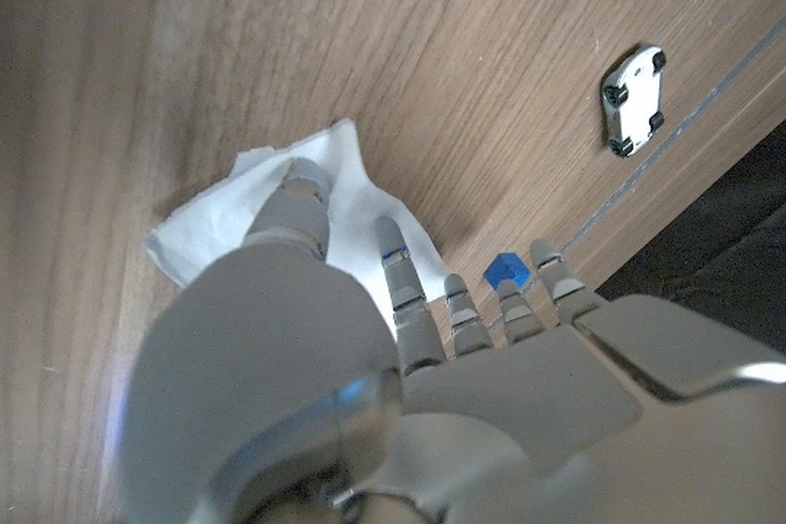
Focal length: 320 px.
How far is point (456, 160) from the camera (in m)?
0.152
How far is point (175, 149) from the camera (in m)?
0.096
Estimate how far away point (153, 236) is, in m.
0.108
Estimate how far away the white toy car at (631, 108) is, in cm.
18.0
